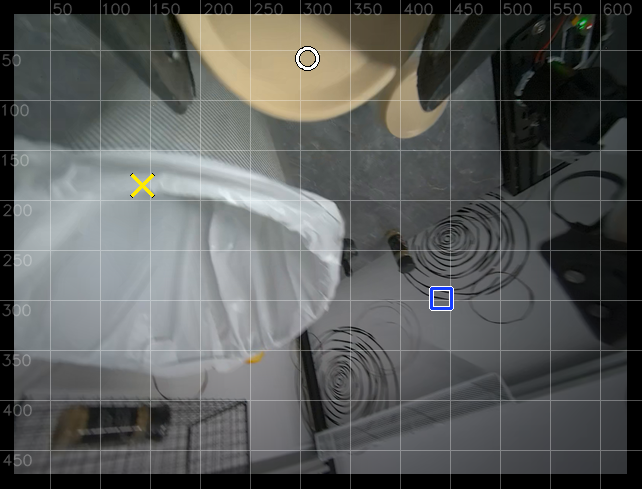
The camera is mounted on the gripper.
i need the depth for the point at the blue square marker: It's about 0.712 m away.
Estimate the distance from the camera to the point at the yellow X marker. Roughly 0.118 m.
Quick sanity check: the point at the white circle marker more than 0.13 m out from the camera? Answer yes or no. no
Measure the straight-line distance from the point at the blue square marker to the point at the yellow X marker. Roughly 0.739 m.
